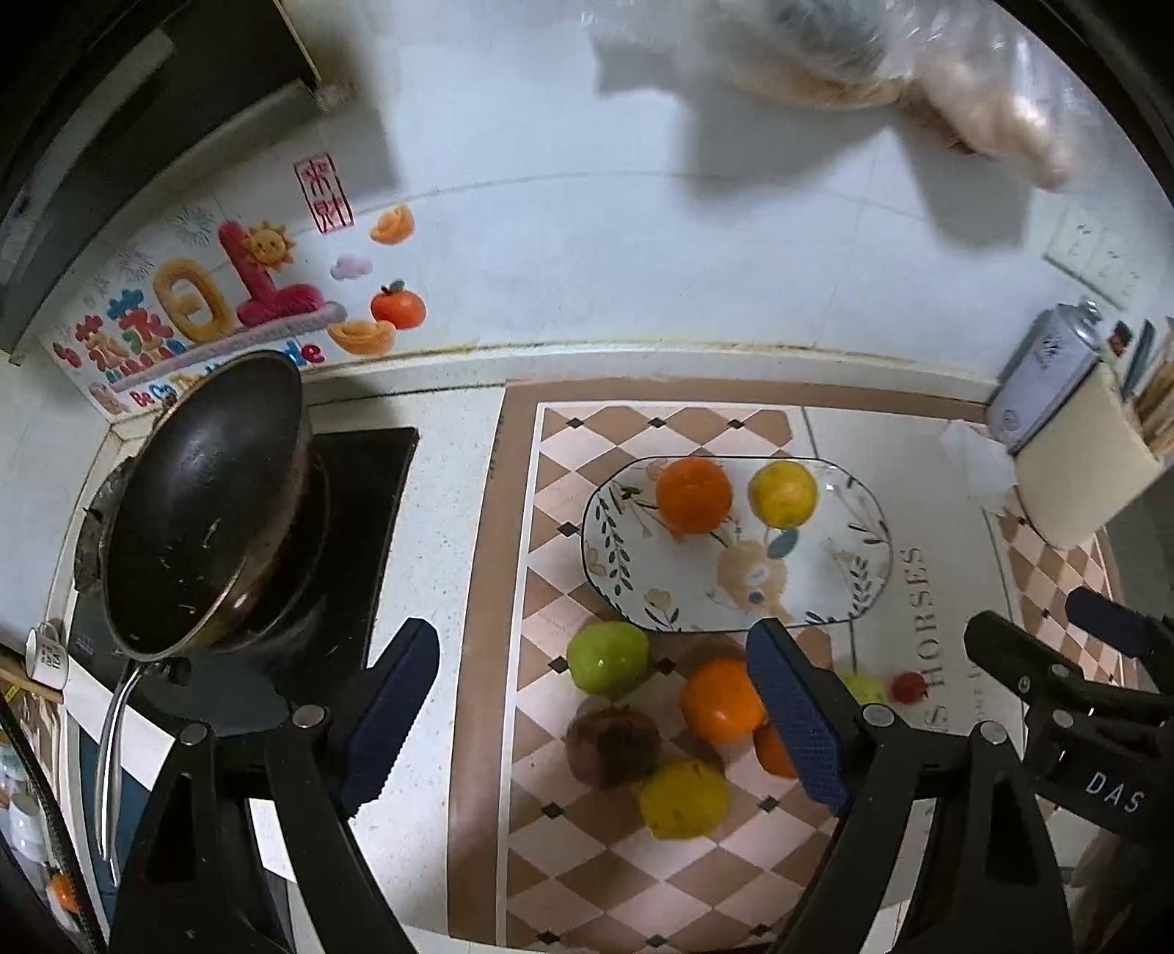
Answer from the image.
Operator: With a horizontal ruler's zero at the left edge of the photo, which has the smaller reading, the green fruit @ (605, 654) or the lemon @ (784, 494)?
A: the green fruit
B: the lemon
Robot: A
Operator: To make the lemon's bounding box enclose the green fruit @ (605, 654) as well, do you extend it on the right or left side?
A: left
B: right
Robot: A
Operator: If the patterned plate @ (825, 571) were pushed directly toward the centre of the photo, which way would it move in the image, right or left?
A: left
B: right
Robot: A
